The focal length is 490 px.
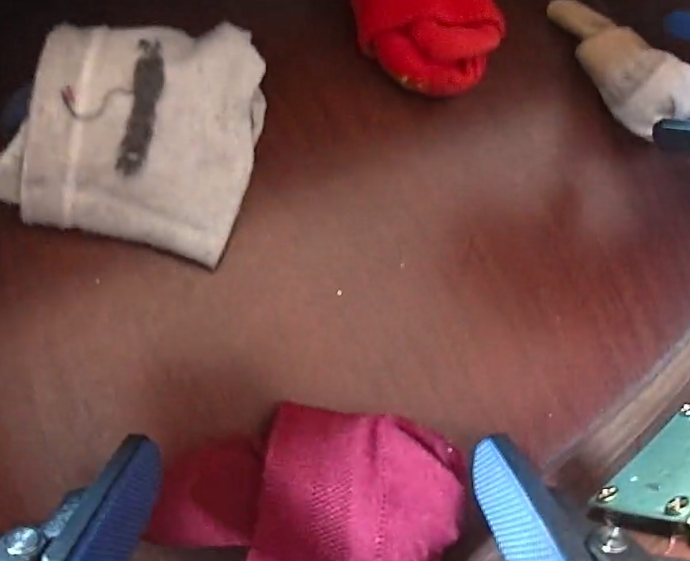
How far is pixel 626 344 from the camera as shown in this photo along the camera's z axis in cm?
18.6

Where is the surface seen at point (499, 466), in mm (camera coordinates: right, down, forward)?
(35, 41, 99)

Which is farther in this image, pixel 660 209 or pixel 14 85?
pixel 660 209

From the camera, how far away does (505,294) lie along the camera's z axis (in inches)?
7.00

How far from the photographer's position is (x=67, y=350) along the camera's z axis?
14.0 centimetres

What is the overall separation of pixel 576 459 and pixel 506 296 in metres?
0.070

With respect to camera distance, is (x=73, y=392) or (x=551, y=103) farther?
(x=551, y=103)

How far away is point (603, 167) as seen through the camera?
20.5 centimetres

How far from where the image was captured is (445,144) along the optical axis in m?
0.186

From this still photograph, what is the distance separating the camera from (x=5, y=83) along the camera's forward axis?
0.152 metres

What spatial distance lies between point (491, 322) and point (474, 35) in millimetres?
115

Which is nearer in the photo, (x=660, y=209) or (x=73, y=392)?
(x=73, y=392)

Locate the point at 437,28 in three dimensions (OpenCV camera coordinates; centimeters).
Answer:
(3.7, -9.9, 17.0)

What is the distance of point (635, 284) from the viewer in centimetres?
19.5

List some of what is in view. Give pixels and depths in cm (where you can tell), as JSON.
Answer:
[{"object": "open drawer", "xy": [409, 288], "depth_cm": 17.0}, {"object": "beige roll", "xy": [638, 78], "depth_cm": 18.1}, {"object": "green lock plate", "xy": [686, 470]}]

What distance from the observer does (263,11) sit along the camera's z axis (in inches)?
7.19

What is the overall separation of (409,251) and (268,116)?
72mm

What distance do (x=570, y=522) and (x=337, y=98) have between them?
16.3 cm
